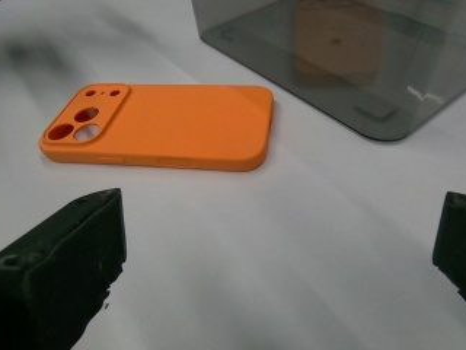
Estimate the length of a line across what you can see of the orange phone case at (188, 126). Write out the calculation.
True span ≈ 14.9 cm
Edge pixels: (52, 123), (269, 129)
Apparent span = √((269 − 52)² + (129 − 123)²) = 217 px
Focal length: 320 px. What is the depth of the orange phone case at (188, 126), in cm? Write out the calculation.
Depth = focal length × true span ÷ apparent span = 320 × 14.9 ÷ 217 = 22.0 cm
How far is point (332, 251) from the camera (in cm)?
15.1
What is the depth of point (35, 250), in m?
0.053
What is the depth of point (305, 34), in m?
0.194
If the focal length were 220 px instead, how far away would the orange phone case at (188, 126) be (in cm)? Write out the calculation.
Depth = focal length × true span ÷ apparent span = 220 × 14.9 ÷ 217 = 15.1 cm
